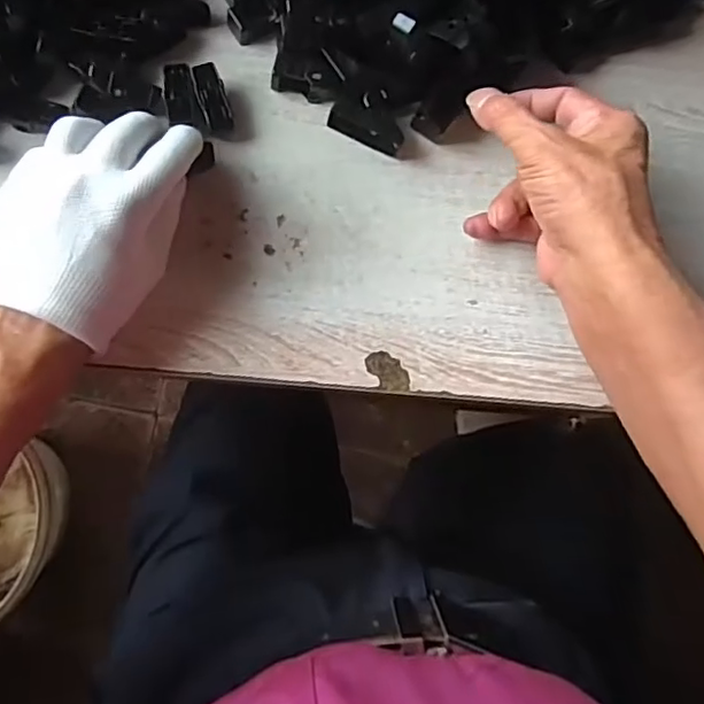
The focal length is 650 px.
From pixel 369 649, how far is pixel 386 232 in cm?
22.1

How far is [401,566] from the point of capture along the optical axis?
17.62 inches

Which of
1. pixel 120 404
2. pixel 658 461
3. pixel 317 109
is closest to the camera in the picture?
pixel 658 461

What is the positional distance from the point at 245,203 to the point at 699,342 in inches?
9.56

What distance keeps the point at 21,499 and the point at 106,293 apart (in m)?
0.790

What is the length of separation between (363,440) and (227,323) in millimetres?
797

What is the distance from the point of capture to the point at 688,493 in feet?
1.130

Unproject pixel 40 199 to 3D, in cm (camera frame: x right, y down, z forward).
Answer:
(-16.3, -7.9, 31.2)

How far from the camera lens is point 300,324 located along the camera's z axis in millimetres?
386

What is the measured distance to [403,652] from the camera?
381 millimetres

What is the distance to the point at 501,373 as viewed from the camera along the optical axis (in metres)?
0.404

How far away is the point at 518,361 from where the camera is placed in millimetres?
407

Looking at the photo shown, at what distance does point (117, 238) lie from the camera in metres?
0.309

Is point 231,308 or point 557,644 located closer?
point 231,308

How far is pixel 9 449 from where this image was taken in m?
0.325

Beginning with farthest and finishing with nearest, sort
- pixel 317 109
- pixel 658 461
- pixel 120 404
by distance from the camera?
1. pixel 120 404
2. pixel 317 109
3. pixel 658 461

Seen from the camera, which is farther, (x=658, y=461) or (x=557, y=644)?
(x=557, y=644)

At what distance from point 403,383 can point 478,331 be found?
0.181ft

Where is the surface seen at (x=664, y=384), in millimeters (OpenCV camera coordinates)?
(137, 8, 330)

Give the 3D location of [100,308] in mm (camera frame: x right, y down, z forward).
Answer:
(-130, -24, 323)

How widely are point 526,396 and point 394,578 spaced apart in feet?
0.447

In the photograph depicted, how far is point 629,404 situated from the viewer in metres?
0.353
